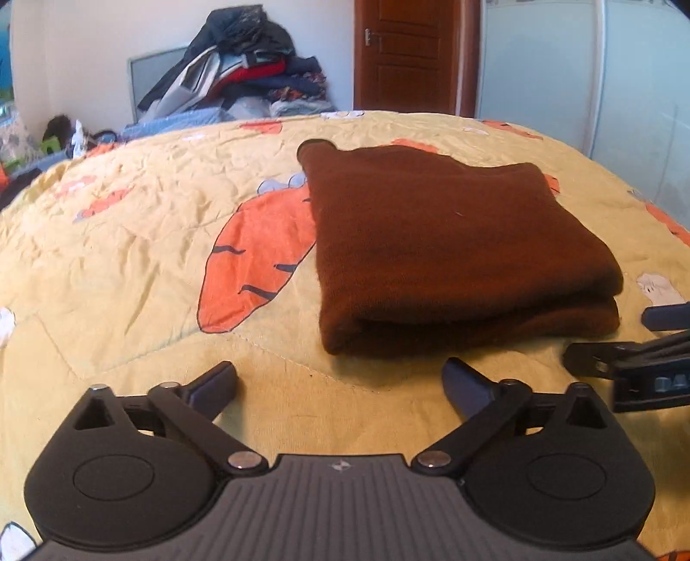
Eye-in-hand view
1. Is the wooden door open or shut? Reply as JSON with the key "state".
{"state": "shut"}
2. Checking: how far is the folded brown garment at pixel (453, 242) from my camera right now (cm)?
About 17.3 cm
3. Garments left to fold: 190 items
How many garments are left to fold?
There are 190 garments left to fold.
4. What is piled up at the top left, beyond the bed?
a heap of clothes
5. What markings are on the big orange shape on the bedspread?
short dark stripes
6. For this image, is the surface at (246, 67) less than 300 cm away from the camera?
Yes
